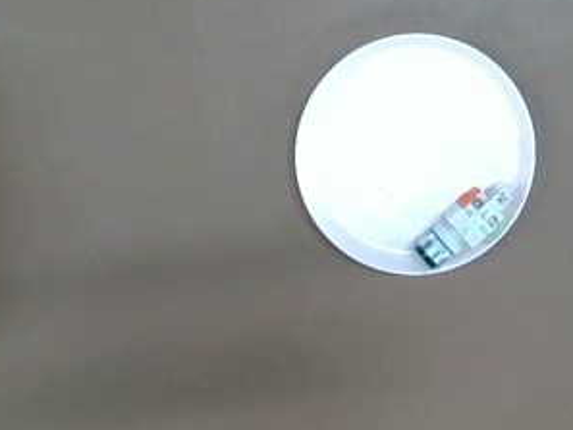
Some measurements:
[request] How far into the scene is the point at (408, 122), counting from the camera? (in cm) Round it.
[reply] 58 cm.
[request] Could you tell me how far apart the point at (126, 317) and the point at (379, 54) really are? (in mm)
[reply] I get 295 mm.
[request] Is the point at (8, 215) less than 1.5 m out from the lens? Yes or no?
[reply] yes
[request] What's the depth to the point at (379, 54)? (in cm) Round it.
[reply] About 57 cm.
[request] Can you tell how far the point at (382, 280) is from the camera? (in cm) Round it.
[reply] Maybe 60 cm.
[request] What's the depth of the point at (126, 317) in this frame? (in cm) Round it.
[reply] It's about 63 cm away.
